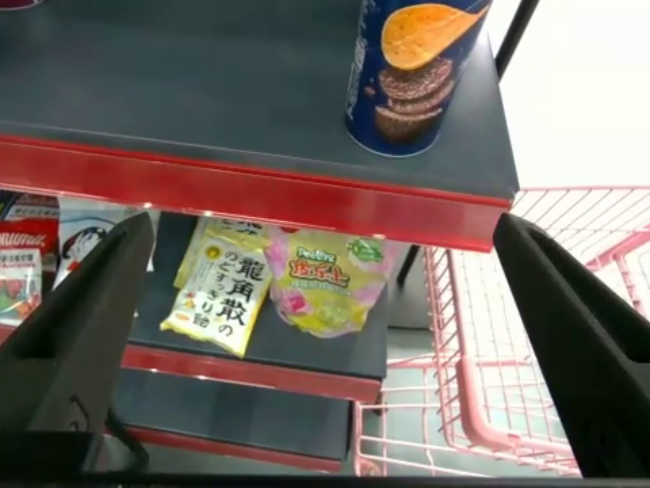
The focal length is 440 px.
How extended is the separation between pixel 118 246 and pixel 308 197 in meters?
0.202

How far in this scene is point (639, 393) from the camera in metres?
0.076

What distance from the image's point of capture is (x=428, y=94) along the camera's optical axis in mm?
261

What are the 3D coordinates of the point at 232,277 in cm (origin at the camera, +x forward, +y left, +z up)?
(67.2, 14.5, -5.2)

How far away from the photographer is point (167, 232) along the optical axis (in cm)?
72.6

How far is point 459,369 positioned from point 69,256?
22.20 inches

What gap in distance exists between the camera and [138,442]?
96.6cm

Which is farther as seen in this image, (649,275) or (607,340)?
(649,275)

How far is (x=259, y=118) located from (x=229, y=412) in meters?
0.814

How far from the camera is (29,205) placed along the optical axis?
725 mm

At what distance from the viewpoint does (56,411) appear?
69 millimetres

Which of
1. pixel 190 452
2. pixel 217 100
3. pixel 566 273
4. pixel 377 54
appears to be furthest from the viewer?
pixel 190 452

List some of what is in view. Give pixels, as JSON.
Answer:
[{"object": "pink wire cart", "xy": [443, 338]}]

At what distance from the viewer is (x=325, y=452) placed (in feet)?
3.105

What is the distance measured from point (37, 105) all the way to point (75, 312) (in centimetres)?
28.7

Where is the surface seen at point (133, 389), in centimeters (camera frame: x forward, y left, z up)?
(96.1, 43.5, -33.0)

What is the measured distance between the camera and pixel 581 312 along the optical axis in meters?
0.092

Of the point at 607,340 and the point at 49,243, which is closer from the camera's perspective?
the point at 607,340
